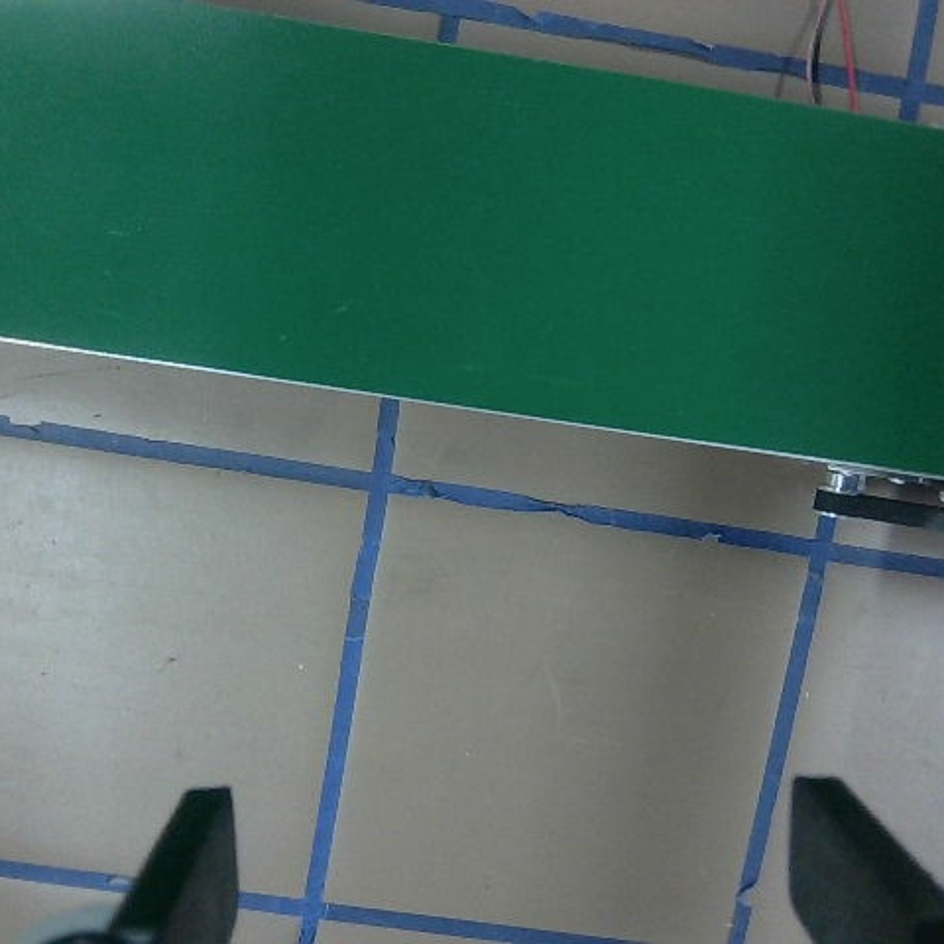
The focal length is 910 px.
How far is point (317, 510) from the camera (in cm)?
48.0
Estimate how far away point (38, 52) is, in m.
0.380
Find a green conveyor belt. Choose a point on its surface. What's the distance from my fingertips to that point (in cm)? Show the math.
Where the fingertips would meet: pixel (505, 801), depth: about 16.0 cm
Green conveyor belt: pixel (144, 177), depth: about 38.7 cm
Ahead = object depth - fingertip depth = 38.7 - 16.0 = 22.7 cm
Right of the fingertips: about -13.6 cm
Down from the fingertips: about -18.2 cm
Straight-line distance = sqrt(ahead^2 + right^2 + down^2) = sqrt(22.7^2 + (-13.6)^2 + (-18.2)^2) = 32.1 cm
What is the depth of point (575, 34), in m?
0.450
